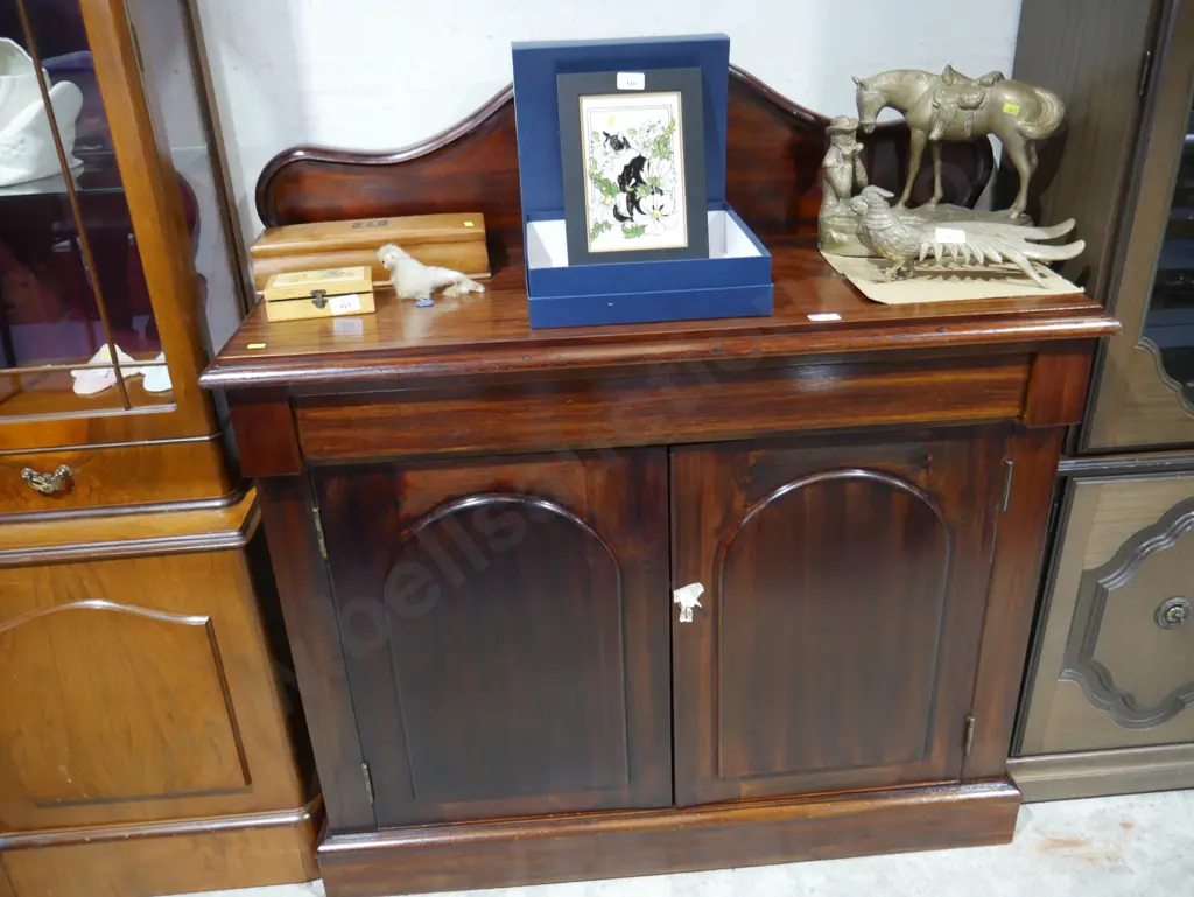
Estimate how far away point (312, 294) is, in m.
1.28
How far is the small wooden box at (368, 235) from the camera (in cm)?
145.2
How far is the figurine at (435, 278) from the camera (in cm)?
131.5
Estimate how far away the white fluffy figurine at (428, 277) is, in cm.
131.5
